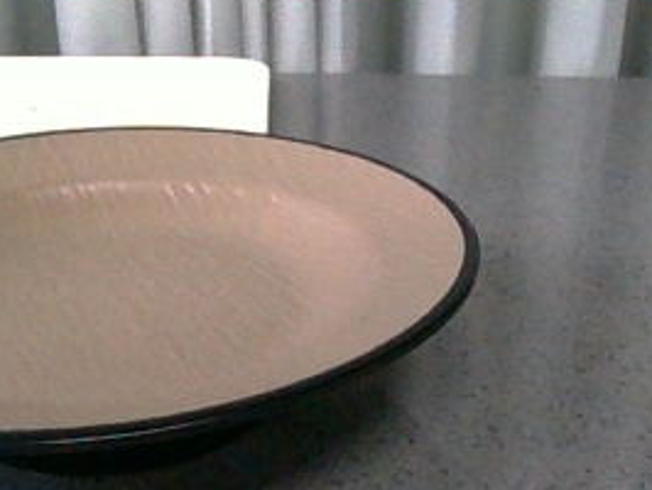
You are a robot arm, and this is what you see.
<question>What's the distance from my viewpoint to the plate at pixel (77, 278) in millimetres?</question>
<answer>332 mm from the camera.</answer>
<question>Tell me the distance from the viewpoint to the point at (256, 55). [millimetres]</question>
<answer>It's about 718 mm away.</answer>
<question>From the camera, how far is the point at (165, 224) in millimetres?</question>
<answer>Roughly 362 mm.</answer>
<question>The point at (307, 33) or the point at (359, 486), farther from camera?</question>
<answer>The point at (307, 33), I'd say.</answer>
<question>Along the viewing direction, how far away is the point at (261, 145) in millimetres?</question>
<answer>375 mm.</answer>
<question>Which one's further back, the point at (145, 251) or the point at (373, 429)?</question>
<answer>The point at (145, 251) is farther.</answer>
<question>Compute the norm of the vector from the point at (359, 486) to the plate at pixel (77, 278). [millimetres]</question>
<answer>Best guess: 130 mm.</answer>
